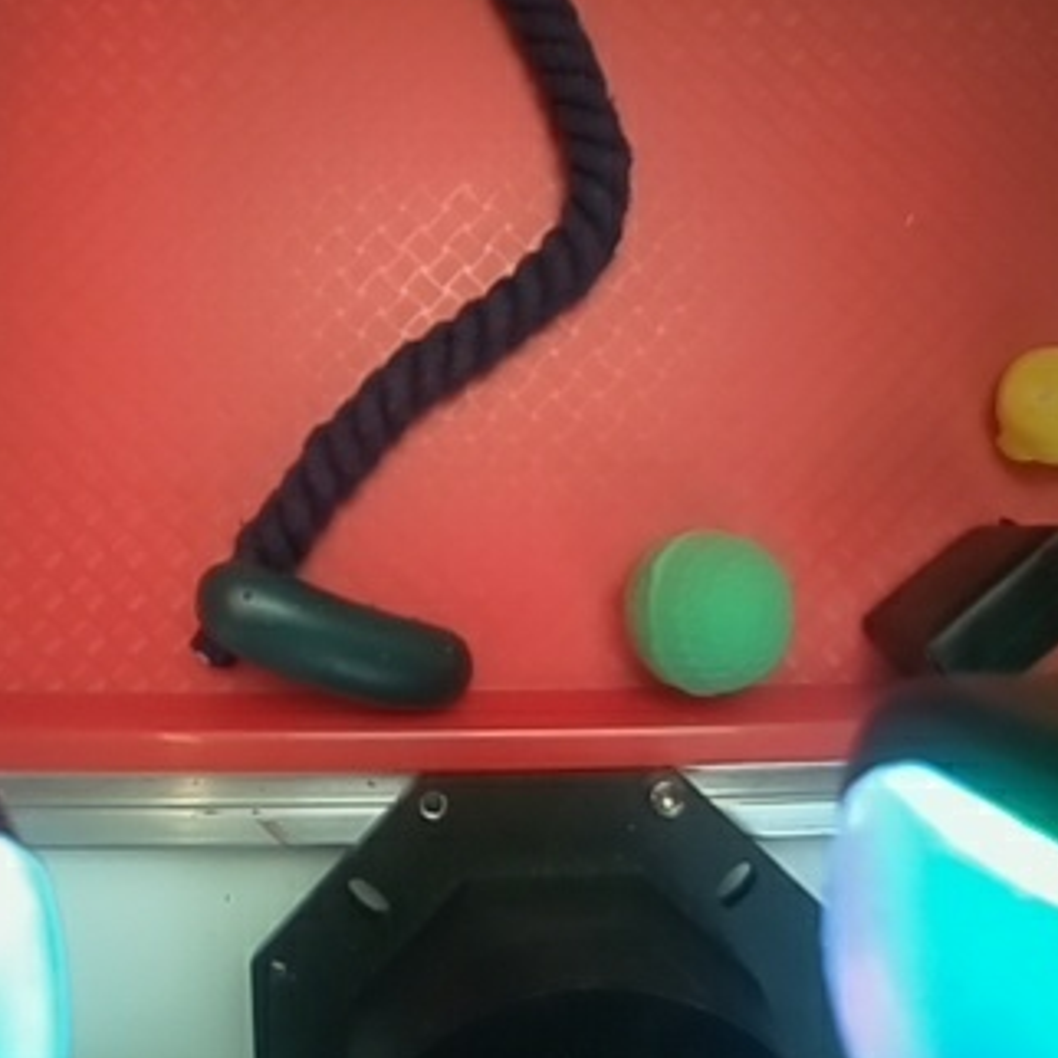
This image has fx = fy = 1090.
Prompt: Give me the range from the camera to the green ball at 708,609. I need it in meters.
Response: 0.266 meters.

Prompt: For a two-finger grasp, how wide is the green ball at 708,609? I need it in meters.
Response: 0.041 meters.

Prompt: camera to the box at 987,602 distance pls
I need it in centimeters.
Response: 24.6 centimeters.

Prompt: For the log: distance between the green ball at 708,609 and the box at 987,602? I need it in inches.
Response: 2.5 inches.

